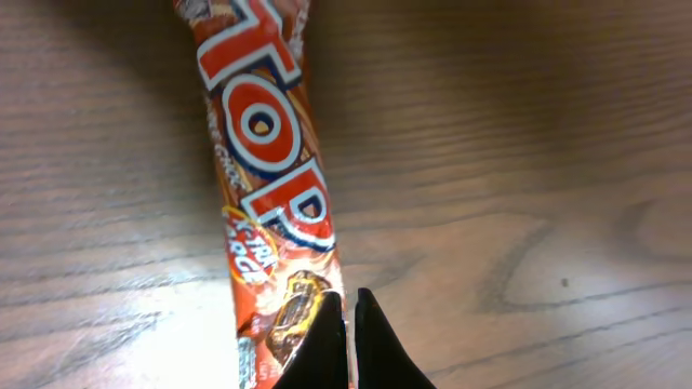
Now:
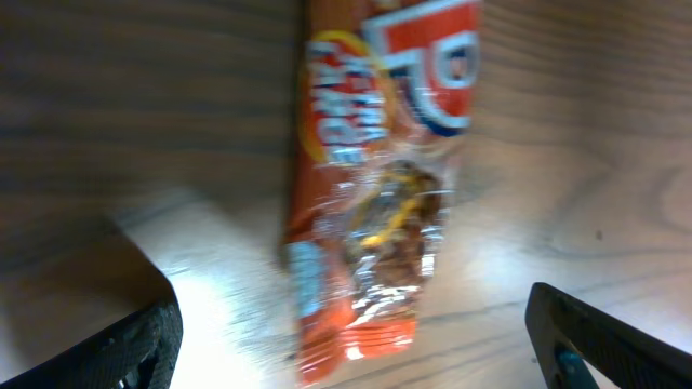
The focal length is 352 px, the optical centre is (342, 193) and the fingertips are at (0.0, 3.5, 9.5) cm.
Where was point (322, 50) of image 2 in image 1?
[226, 217]
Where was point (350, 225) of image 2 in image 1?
[274, 322]
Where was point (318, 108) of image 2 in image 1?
[232, 251]
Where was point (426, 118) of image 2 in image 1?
[304, 243]
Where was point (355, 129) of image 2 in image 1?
[254, 261]
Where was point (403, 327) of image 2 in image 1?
out of view
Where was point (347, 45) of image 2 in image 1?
[235, 214]
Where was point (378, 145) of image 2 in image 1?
[274, 267]
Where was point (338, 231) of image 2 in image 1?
[266, 328]
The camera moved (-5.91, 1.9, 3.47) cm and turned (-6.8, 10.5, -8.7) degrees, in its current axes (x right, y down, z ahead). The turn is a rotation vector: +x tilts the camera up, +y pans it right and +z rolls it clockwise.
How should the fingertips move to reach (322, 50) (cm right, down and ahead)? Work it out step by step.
Match in image 1: (226, 217)
Lens distortion: small
Corrected for the turn = (226, 217) rotated by (6.8, -10.5, 8.7) degrees = (150, 151)
Parallax in x = 150 - 322 = -172 px
Pixels from centre = 150 - 342 = -192 px
Depth = (focal length * move right - pixels from centre * move ahead) / parallax = (352 * (-5.91) - (-192) * 3.47) / (-172) = (-2080.32 - (-666.24)) / (-172) = -1414.08 / (-172) = 8.2 cm
Right of the camera = (x - centre x) * depth / focal length = (322 - 342) * 8.2 / 352 = -0.5 cm
Down from the camera = (y - centre y) * depth / focal length = (50 - 193) * 8.2 / 352 = -3.3 cm
Offset = (right, down, depth) - fingertips = (-0.5, -3.3, 8.2) - (0.0, 3.5, 9.5) = (-0.5, -6.8, -1.3) cm
Is that point where the fingertips would close? no
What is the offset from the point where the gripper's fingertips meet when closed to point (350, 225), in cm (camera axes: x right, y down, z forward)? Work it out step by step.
Match in image 1: (274, 322)
Lens distortion: small
Corrected for the turn = (274, 322) rotated by (6.8, -10.5, 8.7) degrees = (191, 266)
Parallax in x = 191 - 350 = -159 px
Pixels from centre = 191 - 342 = -151 px
Depth = (focal length * move right - pixels from centre * move ahead) / parallax = (352 * (-5.91) - (-151) * 3.47) / (-159) = (-2080.32 - (-523.97)) / (-159) = -1556.35 / (-159) = 9.8 cm
Right of the camera = (x - centre x) * depth / focal length = (350 - 342) * 9.8 / 352 = 0.2 cm
Down from the camera = (y - centre y) * depth / focal length = (225 - 193) * 9.8 / 352 = 0.9 cm
Offset = (right, down, depth) - fingertips = (0.2, 0.9, 9.8) - (0.0, 3.5, 9.5) = (0.2, -2.6, 0.3) cm
Is that point where the fingertips would close? no
